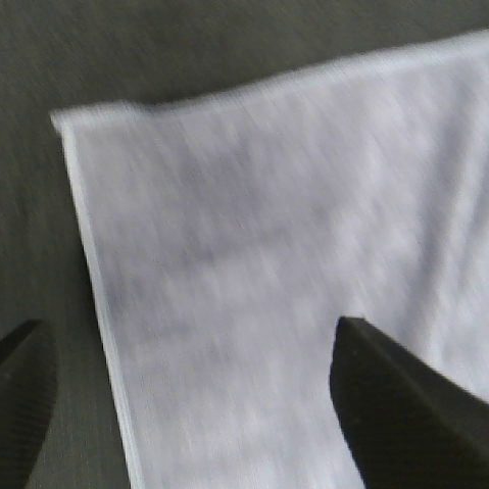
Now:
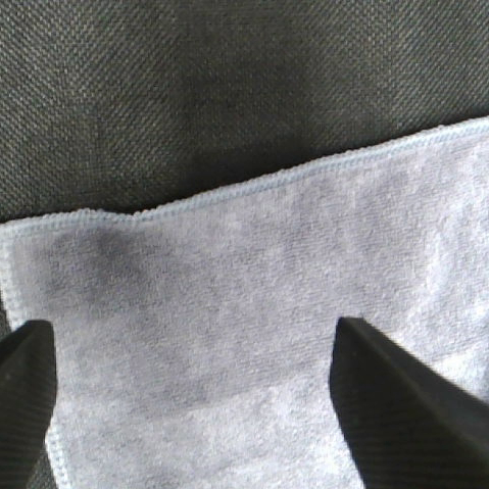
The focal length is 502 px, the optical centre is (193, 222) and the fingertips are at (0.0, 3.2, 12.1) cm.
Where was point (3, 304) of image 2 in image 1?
[68, 177]
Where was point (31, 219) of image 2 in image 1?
[85, 105]
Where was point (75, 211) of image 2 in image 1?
[115, 101]
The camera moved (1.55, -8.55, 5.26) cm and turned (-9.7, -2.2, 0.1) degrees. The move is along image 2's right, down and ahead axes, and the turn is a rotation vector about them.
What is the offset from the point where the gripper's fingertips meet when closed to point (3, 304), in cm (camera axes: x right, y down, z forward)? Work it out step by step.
Match in image 1: (68, 177)
Lens distortion: small
With the camera's turn undone = (68, 177) rotated by (9.7, 2.2, -0.1) degrees = (85, 90)
Shift in y = 90 - 304 = -214 px
Pixels from centre = 90 - 222 = -132 px
Depth = (focal length × move down - pixels from centre × move ahead) / shift = (502 × (-8.55) - (-132) × 5.26) / (-214) = (-4292.1 - (-694.32)) / (-214) = -3597.78 / (-214) = 16.8 cm
Right of the camera = (x - centre x) × depth / focal length = (3 - 193) × 16.8 / 502 = -6.4 cm
Down from the camera = (y - centre y) × depth / focal length = (304 - 222) × 16.8 / 502 = 2.7 cm
Offset = (right, down, depth) - fingertips = (-6.4, 2.7, 16.8) - (0.0, 3.2, 12.1) = (-6.4, -0.5, 4.7) cm
Would the fingertips close on that exact spot? no
